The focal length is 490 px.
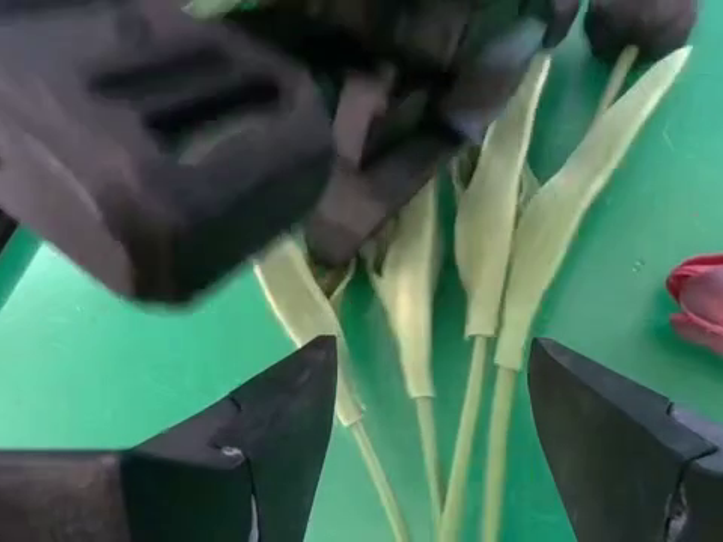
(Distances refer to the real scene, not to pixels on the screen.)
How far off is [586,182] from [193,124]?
5.21 inches

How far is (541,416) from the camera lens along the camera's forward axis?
0.315 feet

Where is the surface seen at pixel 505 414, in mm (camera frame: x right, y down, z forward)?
(48, 48, 160)

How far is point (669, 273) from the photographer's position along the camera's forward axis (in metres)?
0.151

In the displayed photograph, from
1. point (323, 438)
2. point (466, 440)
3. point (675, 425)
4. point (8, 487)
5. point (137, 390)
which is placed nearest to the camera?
point (8, 487)

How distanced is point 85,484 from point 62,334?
239 mm

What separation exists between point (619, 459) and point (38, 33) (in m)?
0.090

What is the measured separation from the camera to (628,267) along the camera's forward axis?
157 millimetres

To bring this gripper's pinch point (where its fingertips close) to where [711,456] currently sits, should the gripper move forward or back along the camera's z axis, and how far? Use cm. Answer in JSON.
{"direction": "back", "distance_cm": 5.3}

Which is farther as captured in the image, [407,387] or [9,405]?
[9,405]

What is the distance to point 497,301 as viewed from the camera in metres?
0.152

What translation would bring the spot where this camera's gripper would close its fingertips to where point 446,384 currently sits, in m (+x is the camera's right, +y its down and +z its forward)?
(0.014, 0.020, 0.062)

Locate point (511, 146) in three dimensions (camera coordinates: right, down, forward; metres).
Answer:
(0.048, -0.039, 0.152)

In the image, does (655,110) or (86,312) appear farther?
(86,312)

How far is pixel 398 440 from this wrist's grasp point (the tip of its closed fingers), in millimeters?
74

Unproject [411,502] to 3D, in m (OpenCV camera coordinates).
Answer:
(0.017, 0.079, 0.164)

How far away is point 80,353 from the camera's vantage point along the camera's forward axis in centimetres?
23.4

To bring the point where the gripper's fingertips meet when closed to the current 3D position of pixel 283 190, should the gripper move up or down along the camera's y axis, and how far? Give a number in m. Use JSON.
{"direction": "up", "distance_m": 0.029}

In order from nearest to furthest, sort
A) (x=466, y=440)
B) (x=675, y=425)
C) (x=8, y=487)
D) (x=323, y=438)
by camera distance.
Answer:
1. (x=8, y=487)
2. (x=675, y=425)
3. (x=323, y=438)
4. (x=466, y=440)

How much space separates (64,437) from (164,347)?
0.064 metres

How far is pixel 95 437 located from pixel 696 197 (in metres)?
0.256

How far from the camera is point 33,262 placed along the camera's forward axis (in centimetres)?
26.1

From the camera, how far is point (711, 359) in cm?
14.2

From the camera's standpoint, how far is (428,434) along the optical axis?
16.8 centimetres

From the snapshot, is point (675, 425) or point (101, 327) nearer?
point (675, 425)

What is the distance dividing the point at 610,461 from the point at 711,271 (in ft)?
0.289

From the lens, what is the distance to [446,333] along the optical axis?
0.176 m
